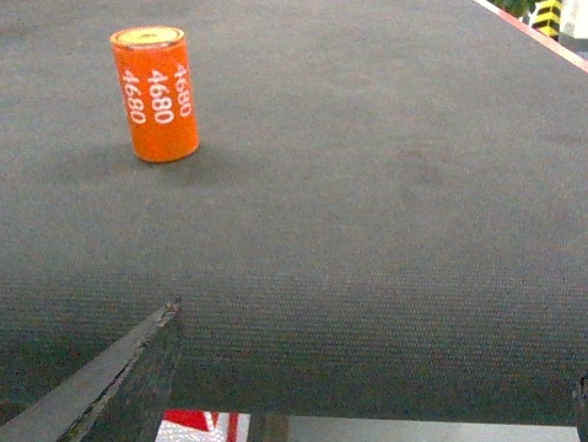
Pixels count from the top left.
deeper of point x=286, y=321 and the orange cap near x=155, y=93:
the orange cap near x=155, y=93
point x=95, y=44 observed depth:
65 cm
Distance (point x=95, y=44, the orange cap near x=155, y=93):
40 cm
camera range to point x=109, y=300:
25 cm
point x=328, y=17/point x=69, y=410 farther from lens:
point x=328, y=17
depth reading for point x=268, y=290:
25 cm
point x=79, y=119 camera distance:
42 cm
